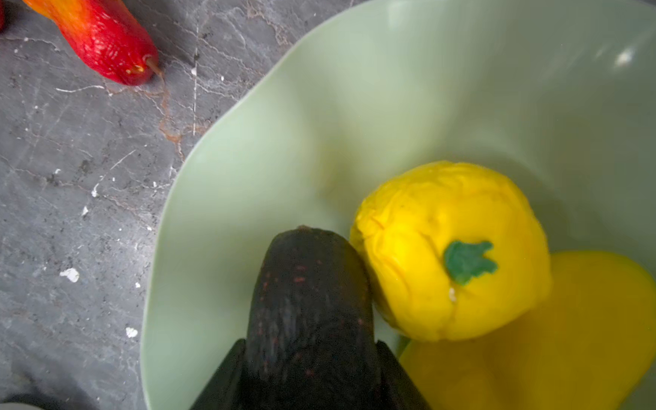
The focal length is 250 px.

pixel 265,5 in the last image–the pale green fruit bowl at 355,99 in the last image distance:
10.3cm.
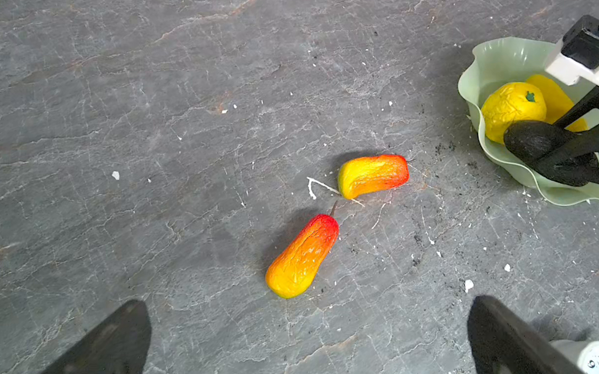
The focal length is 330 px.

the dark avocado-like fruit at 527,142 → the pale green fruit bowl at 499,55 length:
14.3cm.
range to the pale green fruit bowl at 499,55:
42.9cm.
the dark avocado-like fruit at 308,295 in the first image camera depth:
7.2cm.
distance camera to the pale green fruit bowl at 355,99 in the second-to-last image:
9.1cm.
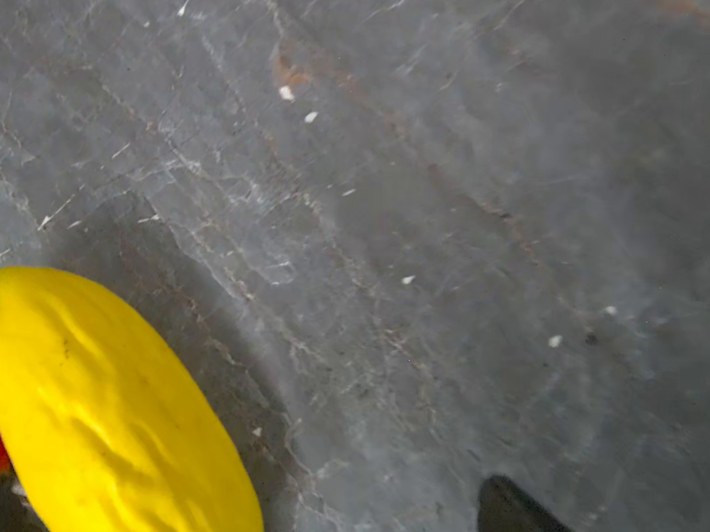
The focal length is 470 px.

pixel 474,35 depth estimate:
20.3cm.
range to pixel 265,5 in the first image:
14.6cm.
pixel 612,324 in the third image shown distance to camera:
20.3cm.
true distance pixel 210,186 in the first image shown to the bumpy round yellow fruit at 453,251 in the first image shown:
8.3cm.
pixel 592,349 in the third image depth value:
20.1cm.
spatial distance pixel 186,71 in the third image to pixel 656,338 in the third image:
20.7cm.
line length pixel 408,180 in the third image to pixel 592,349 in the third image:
9.0cm.
